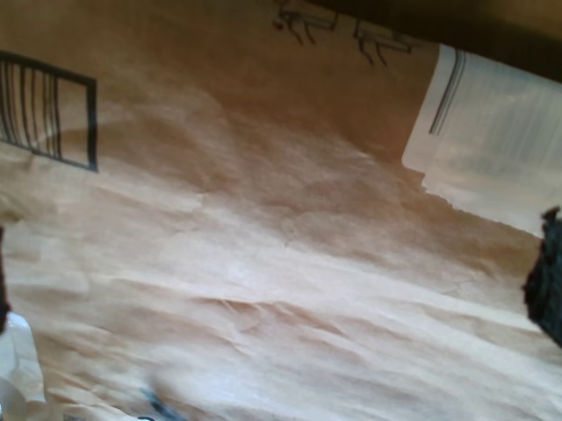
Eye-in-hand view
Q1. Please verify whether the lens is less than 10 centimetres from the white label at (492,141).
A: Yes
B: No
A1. B

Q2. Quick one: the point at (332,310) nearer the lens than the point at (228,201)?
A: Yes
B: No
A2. B

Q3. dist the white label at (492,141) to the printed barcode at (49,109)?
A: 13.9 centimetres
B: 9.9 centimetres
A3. A

